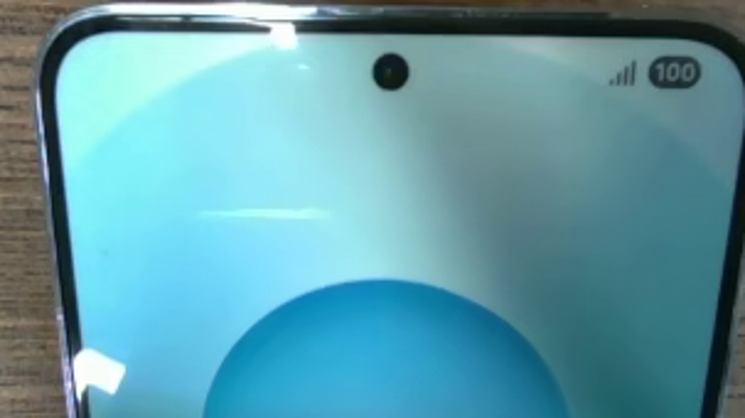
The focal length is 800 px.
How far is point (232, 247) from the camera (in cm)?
7.8
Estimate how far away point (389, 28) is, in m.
0.07
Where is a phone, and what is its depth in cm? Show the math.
Location: (402, 205)
Edges: (65, 361), (726, 361)
Size in the image = 726 - 65 = 661 px
Actual size ~ 6.8 cm
Distance = focal length * actual size / size in the image = 800 * 6.8 / 661 = 8.2 cm
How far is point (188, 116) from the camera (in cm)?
7.5
